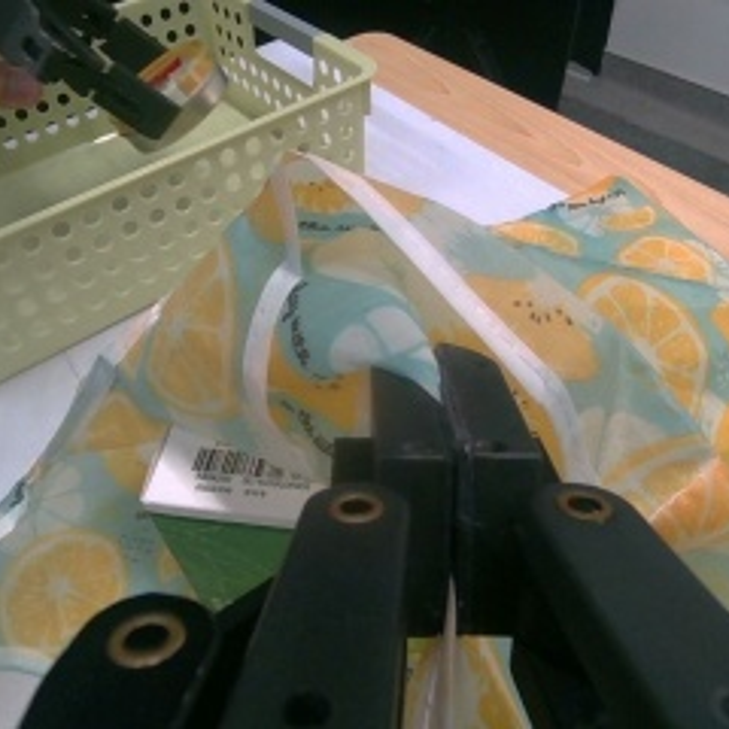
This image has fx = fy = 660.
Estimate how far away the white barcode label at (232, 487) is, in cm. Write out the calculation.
Physical size ~ 1.8 cm
Opposite edges: (221, 519), (244, 453)
Apparent size = sqrt((244 - 221)**2 + (519 - 453)**2) = 70 px
Depth = focal length * physical size / apparent size = 660 * 1.8 / 70 = 17.0 cm
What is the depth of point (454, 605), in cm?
8.3
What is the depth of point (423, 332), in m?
0.122
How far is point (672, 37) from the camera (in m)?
1.550
